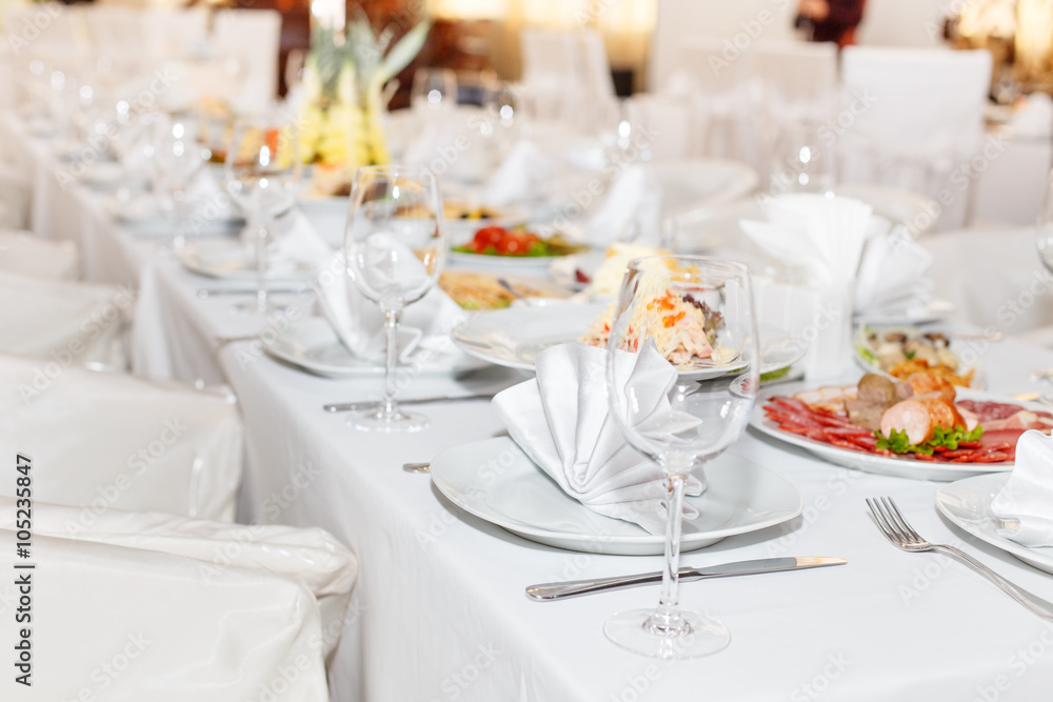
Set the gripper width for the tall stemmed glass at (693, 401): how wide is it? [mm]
~78 mm
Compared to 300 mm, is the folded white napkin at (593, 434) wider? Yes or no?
no
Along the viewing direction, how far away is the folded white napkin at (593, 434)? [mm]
~1089 mm
